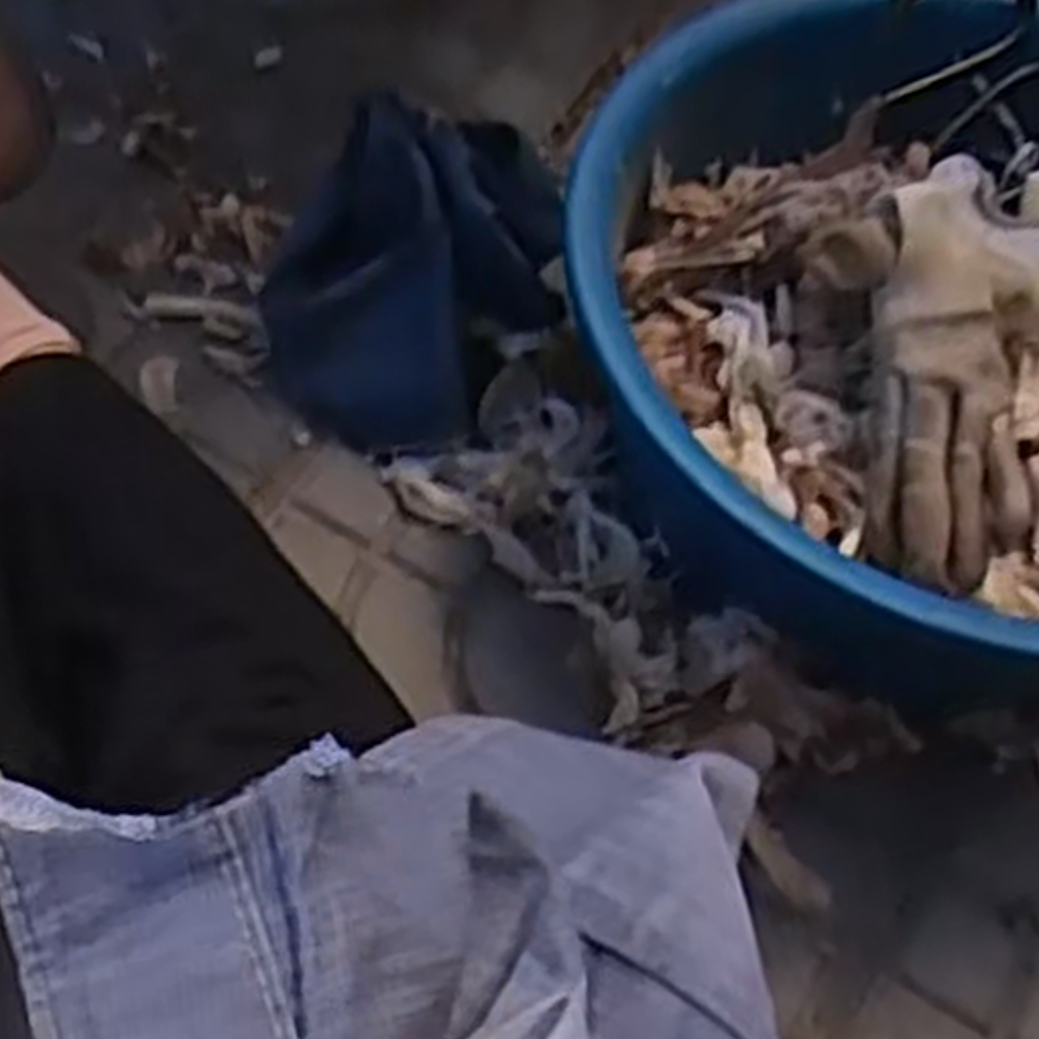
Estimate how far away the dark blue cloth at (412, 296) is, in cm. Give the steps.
Edges: (387, 91), (387, 455)
Real size ≈ 16.2 cm
Size in the image = 455 - 91 = 364 px
Focal length ≈ 1600 px
Depth = focal length × real size / size in the image = 1600 × 16.2 / 364 = 71.2 cm
